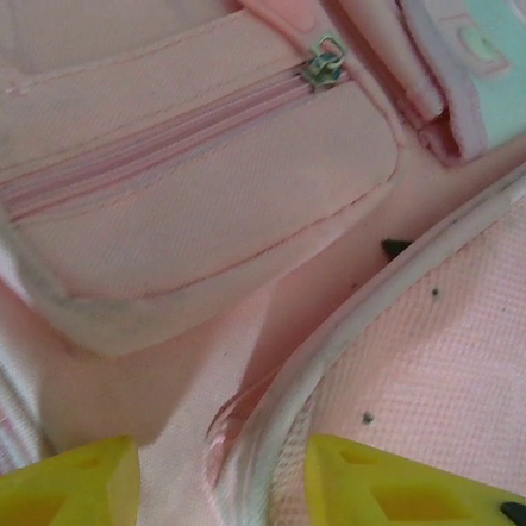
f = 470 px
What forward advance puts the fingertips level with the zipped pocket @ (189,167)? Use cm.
4.4cm
